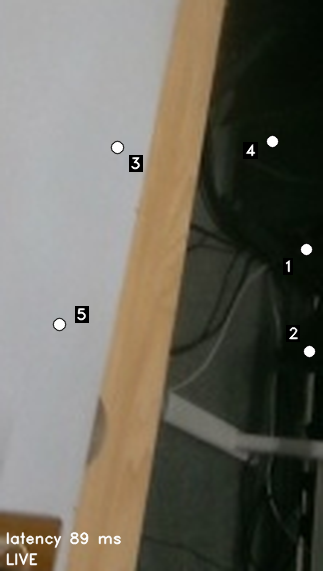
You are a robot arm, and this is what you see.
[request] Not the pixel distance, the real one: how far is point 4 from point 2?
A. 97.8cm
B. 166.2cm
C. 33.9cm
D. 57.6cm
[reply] D
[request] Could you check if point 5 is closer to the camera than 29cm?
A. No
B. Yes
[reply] A
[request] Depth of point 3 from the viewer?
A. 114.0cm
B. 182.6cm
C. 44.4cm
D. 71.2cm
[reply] C
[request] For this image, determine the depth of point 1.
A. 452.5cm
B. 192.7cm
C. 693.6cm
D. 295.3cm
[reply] B
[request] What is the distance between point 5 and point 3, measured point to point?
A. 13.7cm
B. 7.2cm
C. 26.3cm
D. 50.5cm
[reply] A
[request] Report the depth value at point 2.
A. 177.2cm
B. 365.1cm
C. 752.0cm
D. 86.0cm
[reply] A
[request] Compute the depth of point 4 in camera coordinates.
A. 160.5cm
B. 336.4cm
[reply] A
